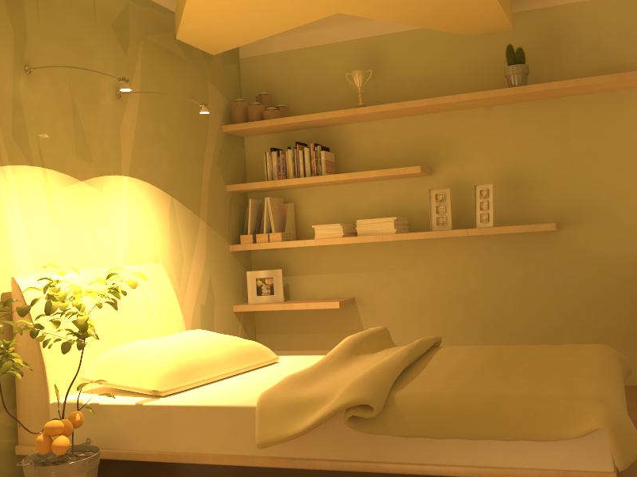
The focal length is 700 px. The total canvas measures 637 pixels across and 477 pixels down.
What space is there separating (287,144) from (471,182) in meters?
1.30

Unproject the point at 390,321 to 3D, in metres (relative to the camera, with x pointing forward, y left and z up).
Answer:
(4.60, -0.47, -0.54)

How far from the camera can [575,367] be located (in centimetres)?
257

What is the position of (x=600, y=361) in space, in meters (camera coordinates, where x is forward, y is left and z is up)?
(2.63, -1.07, -0.47)

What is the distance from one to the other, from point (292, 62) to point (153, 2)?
1109 mm

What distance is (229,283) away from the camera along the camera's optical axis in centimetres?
467

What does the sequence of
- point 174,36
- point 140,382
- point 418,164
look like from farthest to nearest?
point 418,164, point 174,36, point 140,382

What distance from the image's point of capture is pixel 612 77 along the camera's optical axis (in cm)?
378

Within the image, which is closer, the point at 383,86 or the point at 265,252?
the point at 383,86

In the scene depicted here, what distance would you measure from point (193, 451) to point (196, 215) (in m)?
1.98

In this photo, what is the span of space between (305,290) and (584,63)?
7.56ft

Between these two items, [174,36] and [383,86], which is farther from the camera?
[383,86]

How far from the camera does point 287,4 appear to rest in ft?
11.5

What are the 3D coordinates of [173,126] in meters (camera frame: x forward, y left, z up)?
(4.17, 0.85, 0.66)

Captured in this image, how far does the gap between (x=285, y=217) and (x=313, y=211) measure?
0.19 metres

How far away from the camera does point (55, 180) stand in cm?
326

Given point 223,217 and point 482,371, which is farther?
point 223,217

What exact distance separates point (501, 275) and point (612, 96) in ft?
4.13

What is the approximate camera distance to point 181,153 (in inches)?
166

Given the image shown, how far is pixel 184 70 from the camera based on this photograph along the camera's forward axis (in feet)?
14.1

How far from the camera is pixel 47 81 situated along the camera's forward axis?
10.6 feet

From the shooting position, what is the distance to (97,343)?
3.19 m

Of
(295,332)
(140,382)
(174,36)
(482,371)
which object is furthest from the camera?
(295,332)
